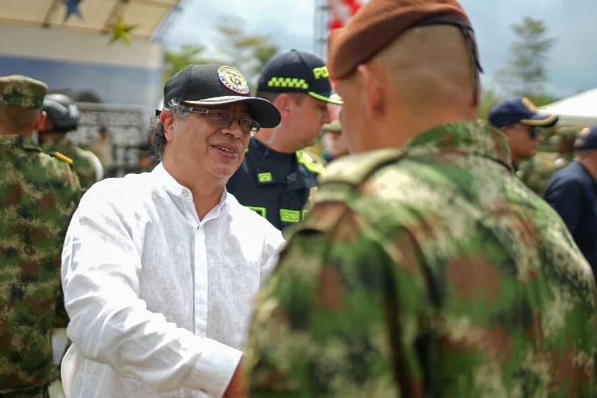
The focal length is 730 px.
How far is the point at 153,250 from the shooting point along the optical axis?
2.22 metres

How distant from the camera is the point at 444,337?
1127mm

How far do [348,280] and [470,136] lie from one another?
0.42 metres

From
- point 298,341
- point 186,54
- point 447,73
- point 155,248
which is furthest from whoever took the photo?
point 186,54

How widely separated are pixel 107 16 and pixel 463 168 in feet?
45.7

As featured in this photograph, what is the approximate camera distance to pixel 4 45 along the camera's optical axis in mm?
12900

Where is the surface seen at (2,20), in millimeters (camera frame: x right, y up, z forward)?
(-5423, 3278, 13227)

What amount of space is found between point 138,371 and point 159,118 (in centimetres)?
113

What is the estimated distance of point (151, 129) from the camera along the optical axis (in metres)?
2.74

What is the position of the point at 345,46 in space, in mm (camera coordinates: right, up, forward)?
(87, 280, 1338)

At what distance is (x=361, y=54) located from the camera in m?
1.31

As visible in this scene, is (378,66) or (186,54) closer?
(378,66)

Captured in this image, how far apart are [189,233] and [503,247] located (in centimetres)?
133

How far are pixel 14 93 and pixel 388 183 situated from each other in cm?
340

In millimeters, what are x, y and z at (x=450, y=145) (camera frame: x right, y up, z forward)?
(273, 97, 1311)

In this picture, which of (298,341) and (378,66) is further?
(378,66)

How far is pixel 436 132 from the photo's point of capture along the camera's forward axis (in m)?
1.31

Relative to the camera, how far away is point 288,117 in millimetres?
3859

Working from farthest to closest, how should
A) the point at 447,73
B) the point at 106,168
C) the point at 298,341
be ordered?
the point at 106,168 → the point at 447,73 → the point at 298,341

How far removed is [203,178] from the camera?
2.49m

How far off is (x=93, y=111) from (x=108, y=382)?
12.2 metres

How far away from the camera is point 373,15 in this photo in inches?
51.6

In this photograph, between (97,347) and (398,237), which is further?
(97,347)
